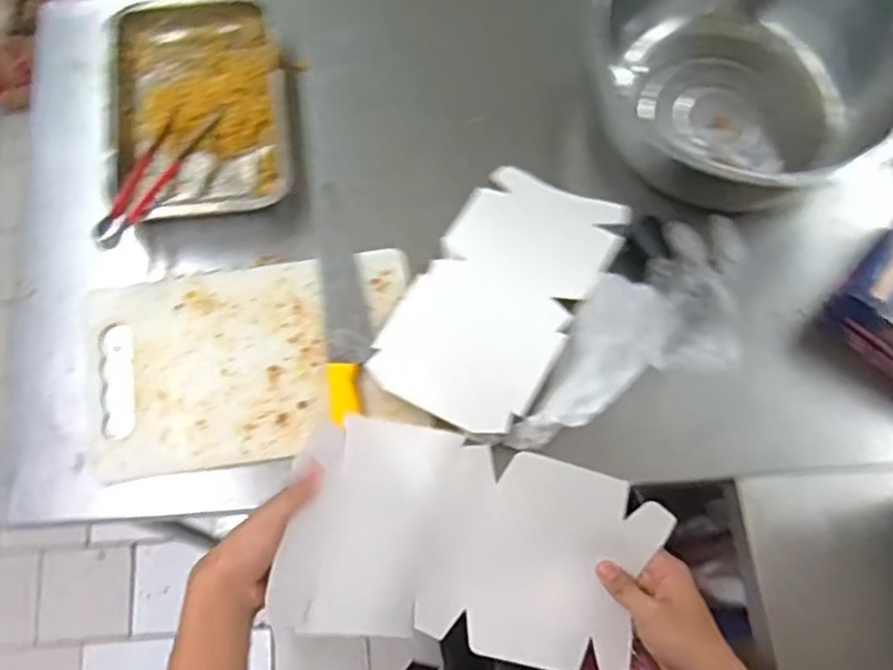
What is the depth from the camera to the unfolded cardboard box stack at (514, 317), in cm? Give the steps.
Edges: (556, 187), (430, 414)
Physical size across the view ≈ 28.9 cm
Size in the image = √((556 - 430)² + (414 - 187)²) = 260 px
Focal length ≈ 710 px
Depth = focal length × physical size / size in the image = 710 × 28.9 / 260 = 78.9 cm
